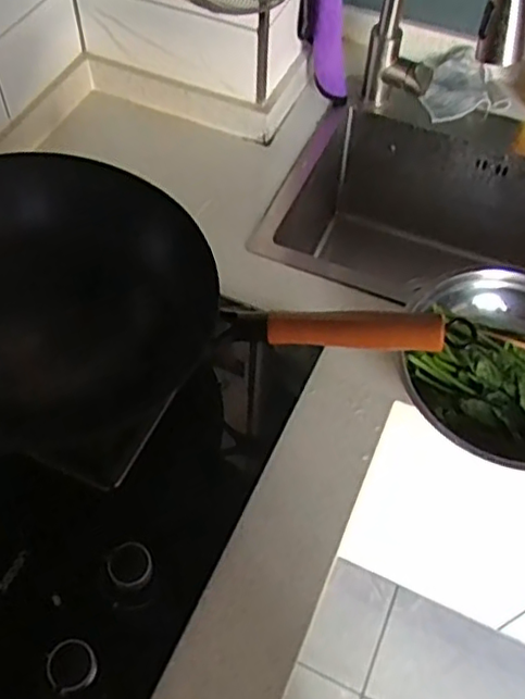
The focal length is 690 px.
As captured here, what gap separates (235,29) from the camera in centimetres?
87.6

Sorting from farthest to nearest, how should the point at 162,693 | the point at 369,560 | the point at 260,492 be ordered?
1. the point at 369,560
2. the point at 260,492
3. the point at 162,693

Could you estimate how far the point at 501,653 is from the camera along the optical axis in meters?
1.347

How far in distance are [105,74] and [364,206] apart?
465 millimetres

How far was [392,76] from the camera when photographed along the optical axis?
3.256ft

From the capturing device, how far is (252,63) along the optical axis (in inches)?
35.67

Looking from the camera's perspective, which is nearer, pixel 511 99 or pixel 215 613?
pixel 215 613

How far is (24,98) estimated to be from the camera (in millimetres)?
917

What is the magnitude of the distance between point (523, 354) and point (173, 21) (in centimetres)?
62.9

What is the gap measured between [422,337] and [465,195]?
53.5cm

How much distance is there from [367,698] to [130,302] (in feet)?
3.225

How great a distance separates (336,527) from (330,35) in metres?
0.673

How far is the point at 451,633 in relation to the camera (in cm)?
136.7

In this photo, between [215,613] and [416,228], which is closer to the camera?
[215,613]

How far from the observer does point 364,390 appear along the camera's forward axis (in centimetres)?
77.6

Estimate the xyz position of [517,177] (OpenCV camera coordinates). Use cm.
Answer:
(37.6, -25.4, 100.8)

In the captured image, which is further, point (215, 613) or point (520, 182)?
point (520, 182)

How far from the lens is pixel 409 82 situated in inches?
37.83

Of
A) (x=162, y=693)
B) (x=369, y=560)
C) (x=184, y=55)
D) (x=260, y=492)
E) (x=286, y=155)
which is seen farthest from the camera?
(x=369, y=560)

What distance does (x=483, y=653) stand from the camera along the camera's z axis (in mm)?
1354

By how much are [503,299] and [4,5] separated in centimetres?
70.0

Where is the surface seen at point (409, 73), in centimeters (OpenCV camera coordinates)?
(21.0, -39.7, 97.4)

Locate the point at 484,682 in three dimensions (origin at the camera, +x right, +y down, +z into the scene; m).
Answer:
(0.416, 0.623, 1.327)
